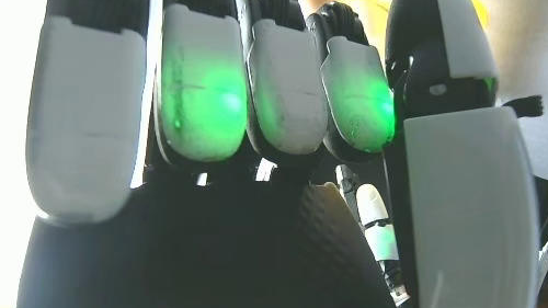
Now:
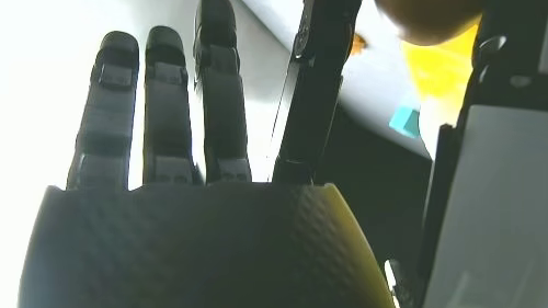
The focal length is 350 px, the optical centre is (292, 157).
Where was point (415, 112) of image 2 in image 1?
hidden
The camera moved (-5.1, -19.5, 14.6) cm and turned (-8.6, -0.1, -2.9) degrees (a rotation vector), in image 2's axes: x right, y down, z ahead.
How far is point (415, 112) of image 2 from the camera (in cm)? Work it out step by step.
Match in image 1: hidden, so can't triangulate
Estimated depth ≈ 44.3 cm
